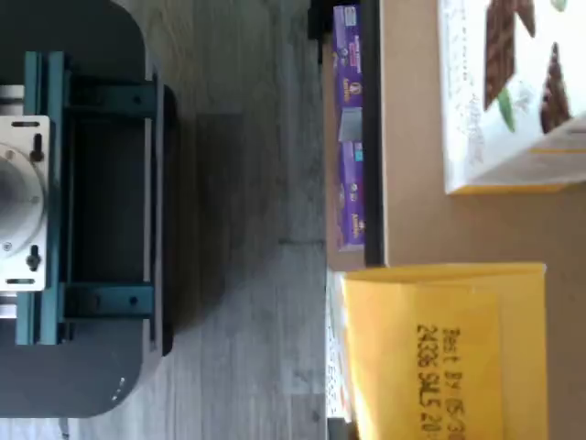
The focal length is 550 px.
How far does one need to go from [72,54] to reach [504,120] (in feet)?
2.057

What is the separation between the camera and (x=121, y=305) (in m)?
0.631

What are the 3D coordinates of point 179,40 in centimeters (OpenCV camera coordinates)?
(-22.4, -34.9, 102.6)

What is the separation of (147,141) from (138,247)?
5.17 inches

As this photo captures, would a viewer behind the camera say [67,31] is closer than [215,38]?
Yes

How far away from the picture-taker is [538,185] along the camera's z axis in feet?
0.805

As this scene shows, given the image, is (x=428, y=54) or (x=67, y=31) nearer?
(x=428, y=54)

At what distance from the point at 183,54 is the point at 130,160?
0.422 m

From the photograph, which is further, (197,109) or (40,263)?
(197,109)

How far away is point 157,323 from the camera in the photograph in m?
0.717

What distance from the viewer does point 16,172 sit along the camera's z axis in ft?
1.908

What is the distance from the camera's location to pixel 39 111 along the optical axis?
616 mm

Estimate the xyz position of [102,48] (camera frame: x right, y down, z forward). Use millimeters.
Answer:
(-243, -222, 680)

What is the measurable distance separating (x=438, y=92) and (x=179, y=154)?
2.598 ft

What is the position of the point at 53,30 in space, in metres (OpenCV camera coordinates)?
(-0.303, -0.243, 0.680)

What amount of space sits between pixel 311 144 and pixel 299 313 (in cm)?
30.6

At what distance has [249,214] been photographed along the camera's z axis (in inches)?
39.18

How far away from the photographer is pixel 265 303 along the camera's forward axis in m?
0.980

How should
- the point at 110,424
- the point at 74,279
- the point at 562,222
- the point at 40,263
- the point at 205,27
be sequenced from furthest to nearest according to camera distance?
the point at 205,27
the point at 110,424
the point at 74,279
the point at 40,263
the point at 562,222

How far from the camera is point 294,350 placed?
97.1 centimetres

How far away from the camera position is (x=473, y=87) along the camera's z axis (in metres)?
0.216

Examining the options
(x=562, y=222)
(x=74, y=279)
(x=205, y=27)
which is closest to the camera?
(x=562, y=222)

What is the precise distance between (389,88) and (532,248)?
0.343ft
